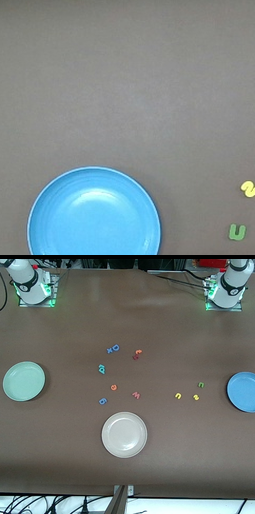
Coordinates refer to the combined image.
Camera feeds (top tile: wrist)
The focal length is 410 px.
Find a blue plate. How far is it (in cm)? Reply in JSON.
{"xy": [94, 232], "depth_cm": 62.6}
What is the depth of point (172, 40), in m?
0.62
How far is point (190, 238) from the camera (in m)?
0.64
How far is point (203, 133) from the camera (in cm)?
62.8
